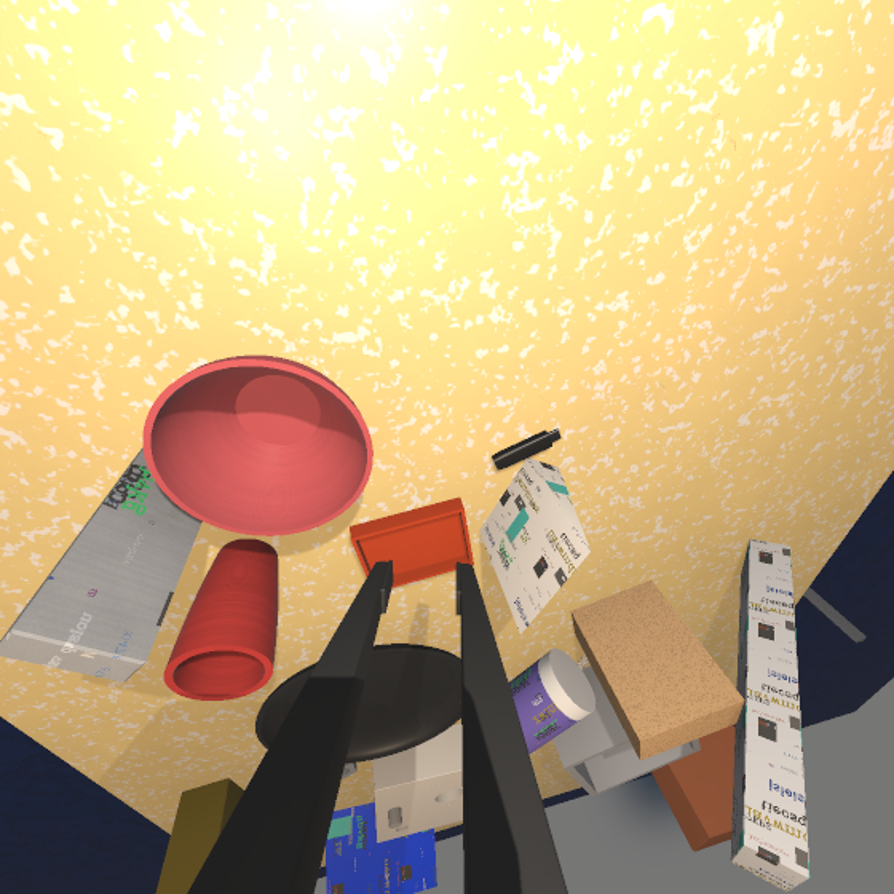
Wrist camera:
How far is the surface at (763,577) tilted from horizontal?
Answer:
90 degrees.
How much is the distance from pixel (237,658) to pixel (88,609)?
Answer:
11 centimetres.
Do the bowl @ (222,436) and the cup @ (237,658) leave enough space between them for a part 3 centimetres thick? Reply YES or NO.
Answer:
YES.
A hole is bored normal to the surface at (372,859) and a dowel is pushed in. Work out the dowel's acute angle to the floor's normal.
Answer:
44 degrees.
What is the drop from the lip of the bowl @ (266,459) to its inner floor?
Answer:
4 centimetres.
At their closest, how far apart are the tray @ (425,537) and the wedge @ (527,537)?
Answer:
1 centimetre.
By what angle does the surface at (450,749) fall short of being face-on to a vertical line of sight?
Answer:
90 degrees.
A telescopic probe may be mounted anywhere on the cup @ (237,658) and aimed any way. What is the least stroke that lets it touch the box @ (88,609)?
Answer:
4 centimetres.
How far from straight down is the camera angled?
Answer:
36 degrees.
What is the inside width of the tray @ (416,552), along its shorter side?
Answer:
5 centimetres.
